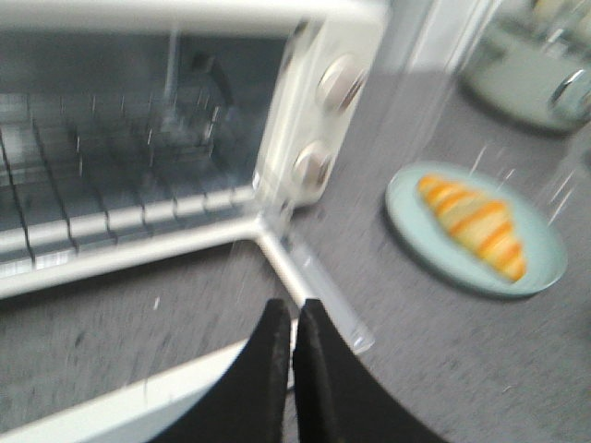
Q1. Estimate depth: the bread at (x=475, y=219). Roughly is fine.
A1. 0.48 meters or so.

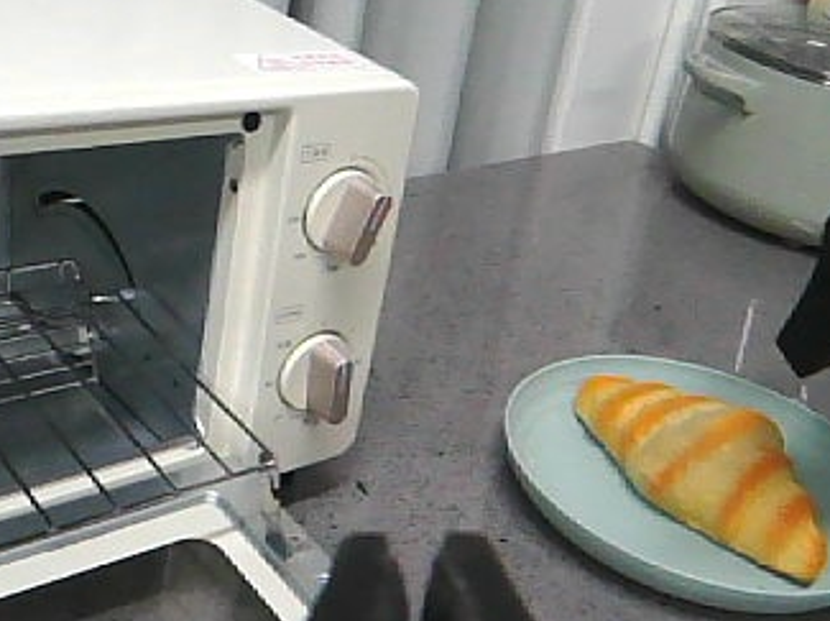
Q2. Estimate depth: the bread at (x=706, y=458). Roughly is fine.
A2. 0.59 meters or so.

